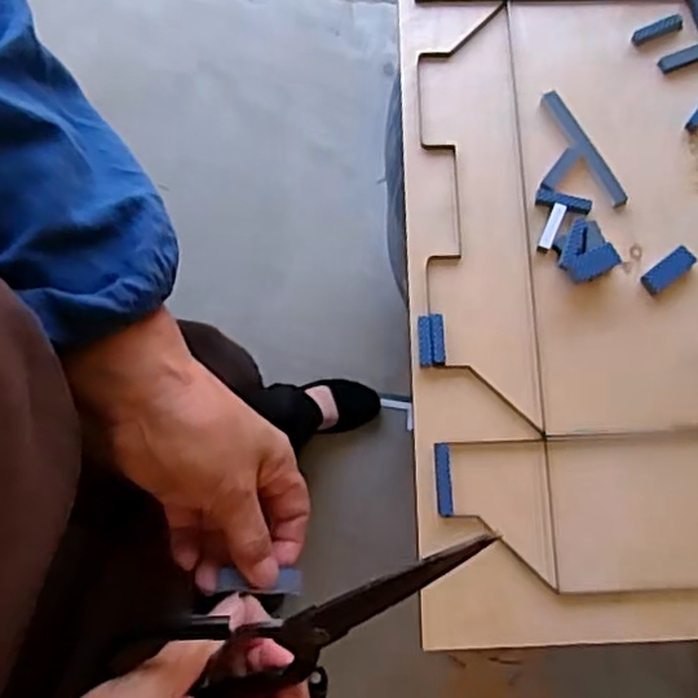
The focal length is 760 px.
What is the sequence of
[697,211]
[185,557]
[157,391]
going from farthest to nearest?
[697,211], [185,557], [157,391]

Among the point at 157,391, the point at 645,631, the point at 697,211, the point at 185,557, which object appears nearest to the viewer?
the point at 157,391

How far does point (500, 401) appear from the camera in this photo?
0.522 meters

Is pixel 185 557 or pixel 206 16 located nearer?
pixel 185 557

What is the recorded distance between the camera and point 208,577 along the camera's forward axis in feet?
1.330

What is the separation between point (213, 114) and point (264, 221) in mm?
274

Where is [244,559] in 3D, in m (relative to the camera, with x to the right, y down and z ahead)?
(-0.052, 0.105, 0.401)

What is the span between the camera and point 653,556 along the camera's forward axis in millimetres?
500

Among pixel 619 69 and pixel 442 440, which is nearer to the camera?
pixel 442 440

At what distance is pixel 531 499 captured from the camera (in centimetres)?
50.9

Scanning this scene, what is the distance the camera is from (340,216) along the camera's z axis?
4.874 feet

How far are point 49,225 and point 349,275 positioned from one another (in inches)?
44.00

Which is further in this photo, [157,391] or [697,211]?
[697,211]

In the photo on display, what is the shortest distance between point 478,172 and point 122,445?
1.064 feet

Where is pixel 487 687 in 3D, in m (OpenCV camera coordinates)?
(0.222, 0.529, 1.239)

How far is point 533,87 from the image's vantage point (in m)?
0.568

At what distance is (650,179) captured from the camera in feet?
1.797

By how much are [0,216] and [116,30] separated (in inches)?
57.31

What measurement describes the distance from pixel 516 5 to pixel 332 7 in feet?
3.649

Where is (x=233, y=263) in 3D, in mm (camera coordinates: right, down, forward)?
(-231, -176, 1537)

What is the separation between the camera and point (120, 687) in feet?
1.188

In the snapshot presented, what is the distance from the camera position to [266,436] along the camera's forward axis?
41.6 centimetres

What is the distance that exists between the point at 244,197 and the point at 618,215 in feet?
3.675
